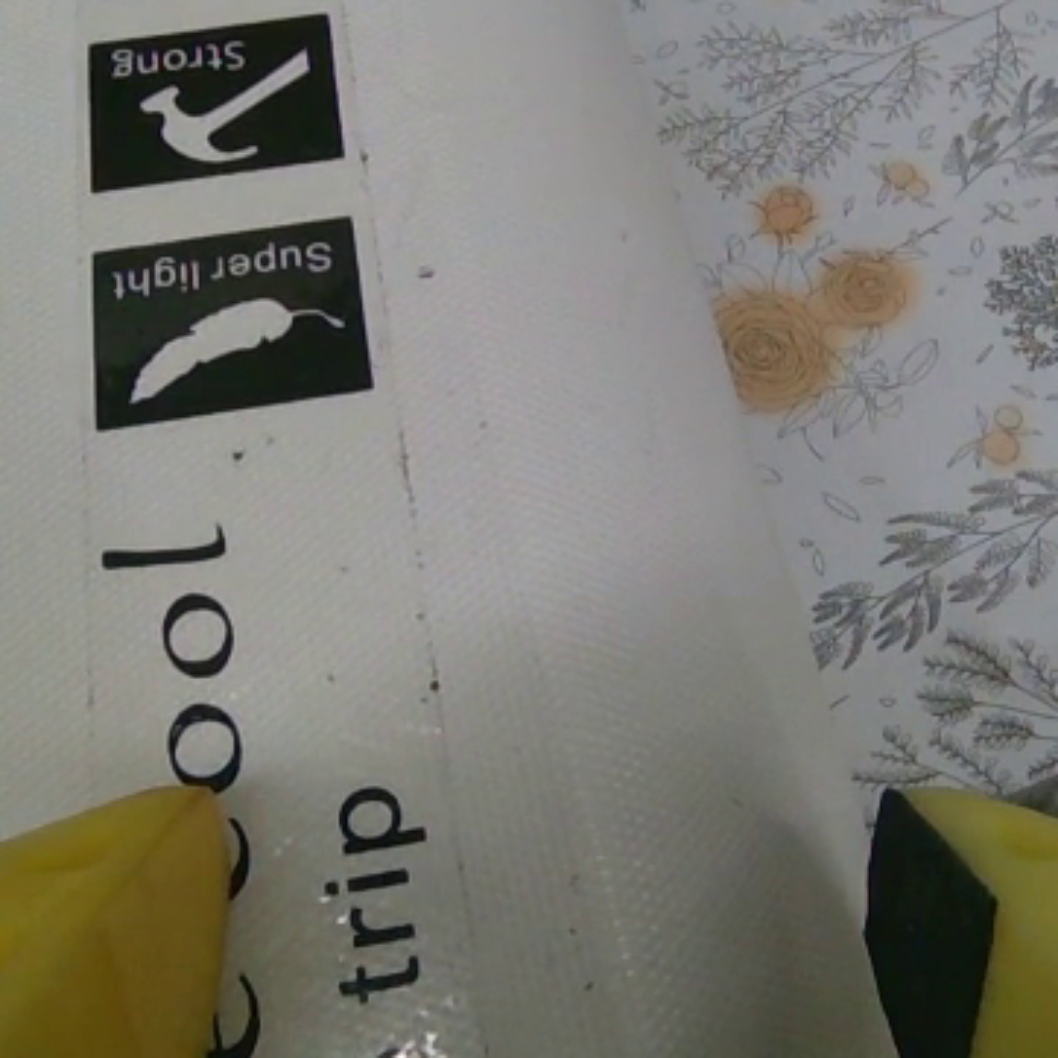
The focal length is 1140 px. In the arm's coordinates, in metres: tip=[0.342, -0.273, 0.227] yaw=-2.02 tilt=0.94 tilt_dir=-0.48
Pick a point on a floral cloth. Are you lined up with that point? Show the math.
Floral cloth: at (1047, 54)
Where the gripper would land if it went straight down: (558, 851)
Offset right in the picture ≈ 0.198 m
Offset up in the picture ≈ 0.308 m
Picture right, in the arm's axes = (cos(yaw), sin(yaw)) = (cos(-2.02), sin(-2.02)) = (-0.434, -0.901)
Picture up, in the arm's axes = (-sin(yaw), cos(yaw)) = (0.901, -0.434)
Move = offset right · picture right + offset up · picture up = 0.198 · (-0.434, -0.901) + 0.308 · (0.901, -0.434) = (0.192, -0.312) m
Target = tip + move = (0.342, -0.273) + (0.192, -0.312) = (0.534, -0.585) m
Length of the move = √(0.192² + (-0.312)²) = 0.366 m
Lined up (within 0.02 m)? 0.366 ≥ 0.02, so no
